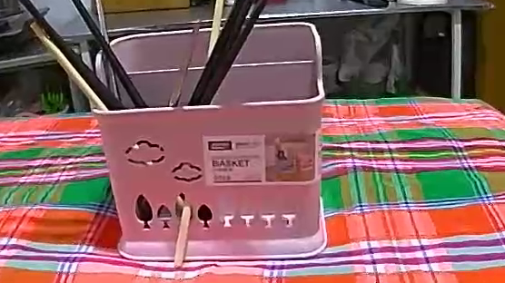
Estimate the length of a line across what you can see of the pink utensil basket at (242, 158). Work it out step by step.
Real size ≈ 13.9 cm
Edges: (104, 146), (320, 138)
Size in pixels = sqrt((320 - 104)^2 + (146 - 138)^2) = 216 px
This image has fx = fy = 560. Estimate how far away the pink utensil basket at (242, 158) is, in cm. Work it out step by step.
Depth = focal length * real size / size in pixels = 560 * 13.9 / 216 = 36.0 cm
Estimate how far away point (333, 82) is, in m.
1.705
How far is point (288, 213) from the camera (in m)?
0.364
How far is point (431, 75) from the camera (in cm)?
159.1
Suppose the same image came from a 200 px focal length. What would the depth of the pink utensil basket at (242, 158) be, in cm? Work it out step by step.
Depth = focal length * real size / size in pixels = 200 * 13.9 / 216 = 12.9 cm
